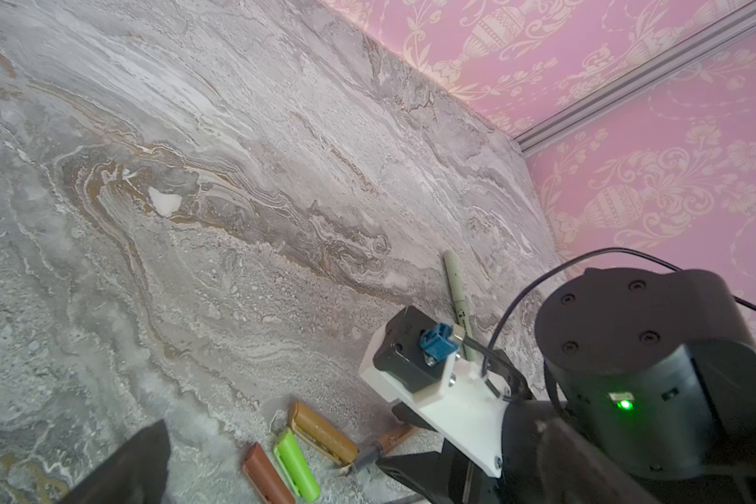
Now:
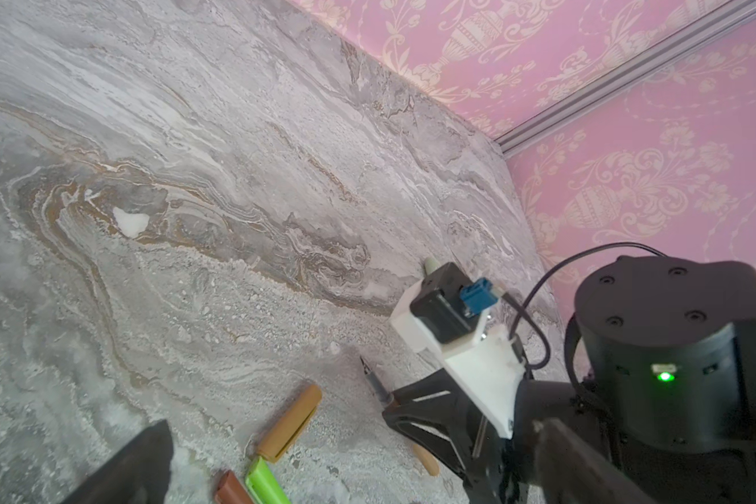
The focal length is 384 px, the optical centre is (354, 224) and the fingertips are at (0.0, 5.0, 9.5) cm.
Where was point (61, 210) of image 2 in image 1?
[101, 188]
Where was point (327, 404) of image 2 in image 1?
[348, 387]
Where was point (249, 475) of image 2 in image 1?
[275, 447]
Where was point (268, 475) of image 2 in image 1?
[295, 448]
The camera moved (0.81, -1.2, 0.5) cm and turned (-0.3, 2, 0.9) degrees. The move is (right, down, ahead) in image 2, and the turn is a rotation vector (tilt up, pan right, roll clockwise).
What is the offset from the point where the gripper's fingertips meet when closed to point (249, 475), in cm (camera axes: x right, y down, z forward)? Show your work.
Match in image 1: (275, 447)
Lens distortion: small, but non-square pixels can throw off triangulation
Depth: about 23.2 cm
Right of the camera: about -6.3 cm
Down from the camera: about 14.2 cm
Offset = (right, down, depth) - fingertips = (-6.3, 14.2, 23.2) - (0.0, 5.0, 9.5) = (-6.3, 9.2, 13.7) cm
Would closing now pinch that exact spot? no
